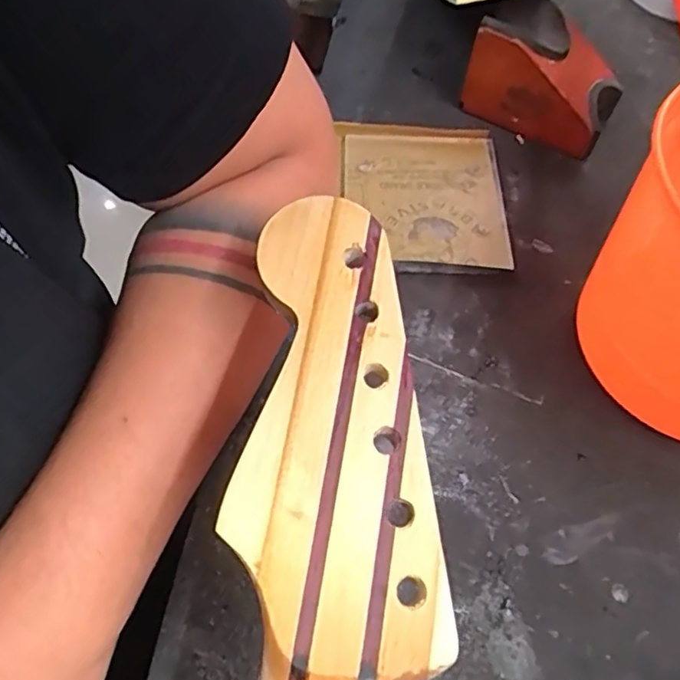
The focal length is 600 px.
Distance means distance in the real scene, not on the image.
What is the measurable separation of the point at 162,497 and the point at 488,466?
0.515 feet

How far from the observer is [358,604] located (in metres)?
0.19

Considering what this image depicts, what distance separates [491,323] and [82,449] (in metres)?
0.23

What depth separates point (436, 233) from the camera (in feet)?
1.25

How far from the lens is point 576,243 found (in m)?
0.38

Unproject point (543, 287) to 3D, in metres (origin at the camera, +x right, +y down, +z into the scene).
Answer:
(0.123, -0.032, 0.366)

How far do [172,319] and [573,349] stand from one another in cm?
21.7

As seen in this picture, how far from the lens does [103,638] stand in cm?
23.6

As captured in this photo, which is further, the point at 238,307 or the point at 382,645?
the point at 238,307

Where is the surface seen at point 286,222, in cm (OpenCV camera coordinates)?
(-2.2, -4.7, 24.0)

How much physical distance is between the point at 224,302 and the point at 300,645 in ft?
0.48

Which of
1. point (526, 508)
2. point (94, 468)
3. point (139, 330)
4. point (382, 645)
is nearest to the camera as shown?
point (382, 645)

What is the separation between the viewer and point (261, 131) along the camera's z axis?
273 millimetres

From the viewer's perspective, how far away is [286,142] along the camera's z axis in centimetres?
28.7

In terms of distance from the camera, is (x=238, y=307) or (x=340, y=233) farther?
(x=238, y=307)

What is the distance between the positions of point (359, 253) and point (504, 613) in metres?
0.17

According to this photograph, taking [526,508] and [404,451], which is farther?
[526,508]

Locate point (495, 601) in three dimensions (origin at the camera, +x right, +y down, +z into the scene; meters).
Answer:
(0.069, 0.117, 0.274)

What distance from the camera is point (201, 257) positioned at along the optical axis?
27.6 centimetres

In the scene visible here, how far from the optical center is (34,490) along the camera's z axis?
0.24 metres

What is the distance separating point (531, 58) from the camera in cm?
38.9

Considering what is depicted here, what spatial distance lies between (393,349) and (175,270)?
11.5cm

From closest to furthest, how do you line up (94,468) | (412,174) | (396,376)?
(396,376) → (94,468) → (412,174)
